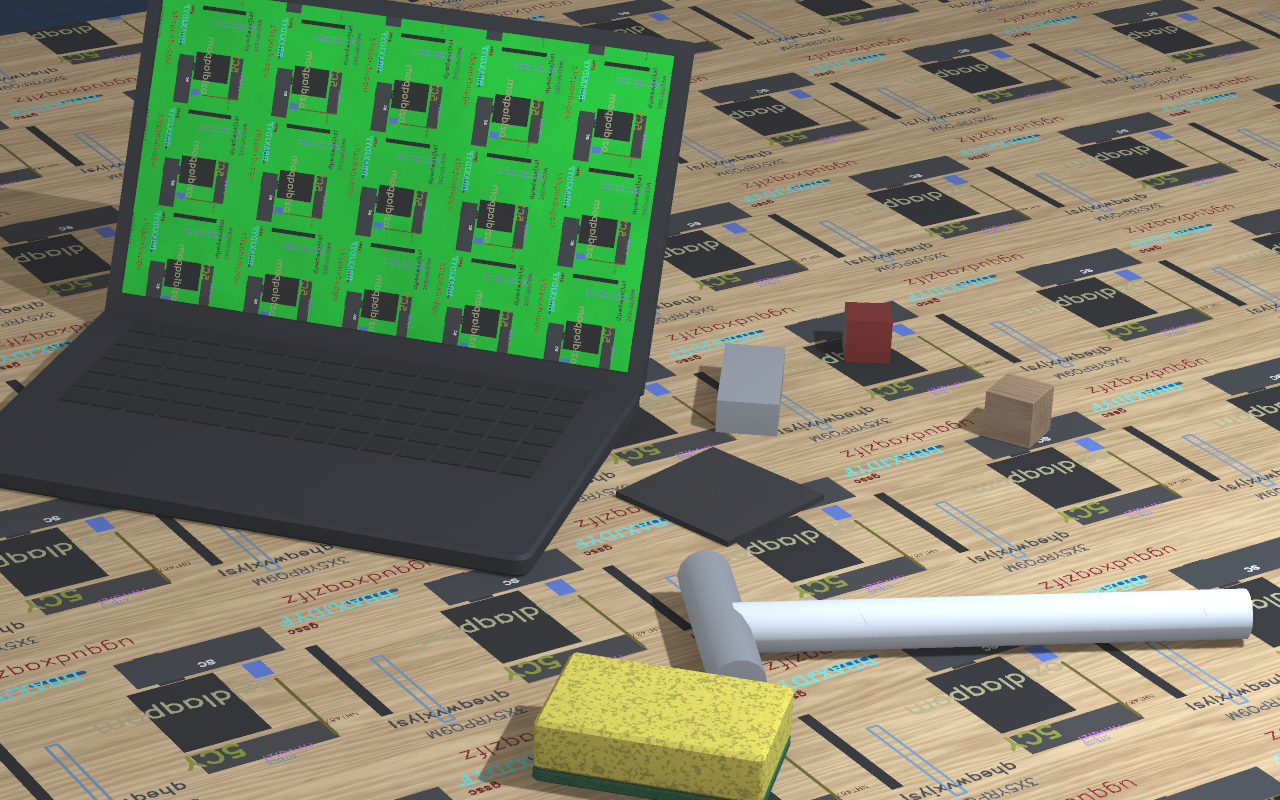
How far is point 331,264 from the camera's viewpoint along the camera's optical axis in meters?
2.096

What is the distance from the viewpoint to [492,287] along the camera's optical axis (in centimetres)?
207.5

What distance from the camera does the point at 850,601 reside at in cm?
182.2

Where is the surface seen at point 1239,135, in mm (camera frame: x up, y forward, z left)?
(174, 2480, -393)

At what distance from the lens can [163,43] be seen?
83.35 inches

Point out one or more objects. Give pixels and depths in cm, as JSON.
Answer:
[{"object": "block", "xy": [750, 390], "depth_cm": 204.8}, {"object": "sponge", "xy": [661, 731], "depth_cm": 169.1}]

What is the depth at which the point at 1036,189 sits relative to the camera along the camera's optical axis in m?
2.379

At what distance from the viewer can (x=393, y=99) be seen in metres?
2.086

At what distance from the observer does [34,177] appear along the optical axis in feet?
7.632

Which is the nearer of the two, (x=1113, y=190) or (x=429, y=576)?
(x=429, y=576)

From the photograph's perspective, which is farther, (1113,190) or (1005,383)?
(1113,190)

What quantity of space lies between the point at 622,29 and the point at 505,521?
0.773 m

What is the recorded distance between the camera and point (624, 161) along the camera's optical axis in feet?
6.747

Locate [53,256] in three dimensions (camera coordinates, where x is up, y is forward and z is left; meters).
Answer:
(0.084, 2.218, 0.344)

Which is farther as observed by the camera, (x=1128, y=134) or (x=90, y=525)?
(x=1128, y=134)

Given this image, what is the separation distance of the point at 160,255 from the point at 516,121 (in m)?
0.219

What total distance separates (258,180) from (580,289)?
0.195m

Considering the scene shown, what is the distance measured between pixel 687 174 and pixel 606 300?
0.332 m
